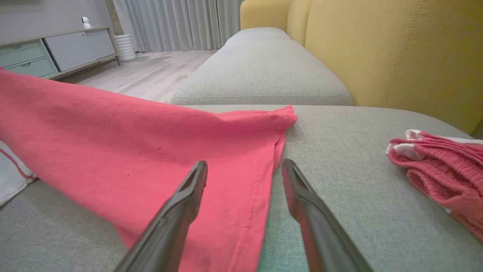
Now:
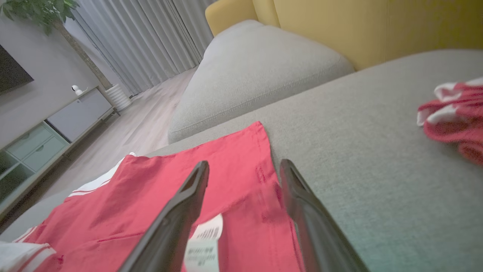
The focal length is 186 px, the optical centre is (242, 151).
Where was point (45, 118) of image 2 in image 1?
[43, 37]
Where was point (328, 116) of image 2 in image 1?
[323, 127]
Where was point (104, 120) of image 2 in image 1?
[102, 63]
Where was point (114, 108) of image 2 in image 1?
[117, 57]
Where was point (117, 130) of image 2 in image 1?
[112, 79]
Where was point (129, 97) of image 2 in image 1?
[136, 52]
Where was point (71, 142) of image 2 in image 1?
[61, 72]
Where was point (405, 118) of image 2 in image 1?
[378, 146]
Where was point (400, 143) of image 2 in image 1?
[369, 160]
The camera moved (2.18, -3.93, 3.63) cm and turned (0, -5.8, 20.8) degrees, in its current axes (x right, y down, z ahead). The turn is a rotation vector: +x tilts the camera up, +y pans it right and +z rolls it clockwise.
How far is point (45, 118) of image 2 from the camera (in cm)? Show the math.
In image 1: (43, 37)
Lens distortion: too large to triangulate
Estimated depth: about 170.9 cm
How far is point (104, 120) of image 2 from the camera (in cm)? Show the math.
In image 1: (102, 63)
Lens distortion: small
Without the rotation = (102, 63) rotated by (0, 5.8, -20.8) degrees = (109, 118)
Disparity in x = 109 - 104 = 5 px, too small to triangulate
Estimated depth: about 273.6 cm
